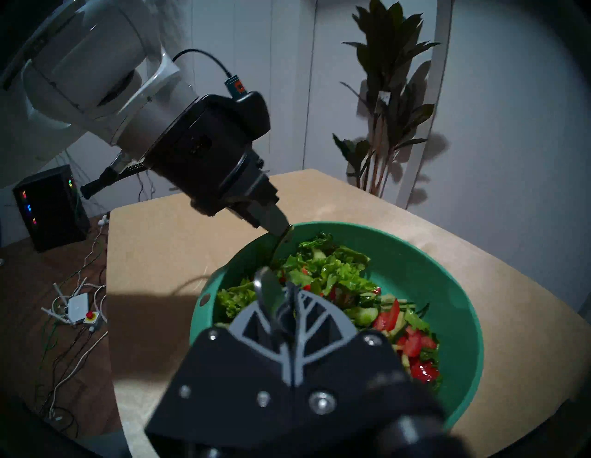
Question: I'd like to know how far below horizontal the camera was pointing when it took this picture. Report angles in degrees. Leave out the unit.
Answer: 33

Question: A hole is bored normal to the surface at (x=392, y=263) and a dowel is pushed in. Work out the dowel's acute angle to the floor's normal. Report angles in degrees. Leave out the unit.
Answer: 81

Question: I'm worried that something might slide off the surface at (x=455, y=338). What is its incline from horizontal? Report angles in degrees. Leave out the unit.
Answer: 73

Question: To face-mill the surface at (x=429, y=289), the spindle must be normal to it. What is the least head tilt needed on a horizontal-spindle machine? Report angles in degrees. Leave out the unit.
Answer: 13

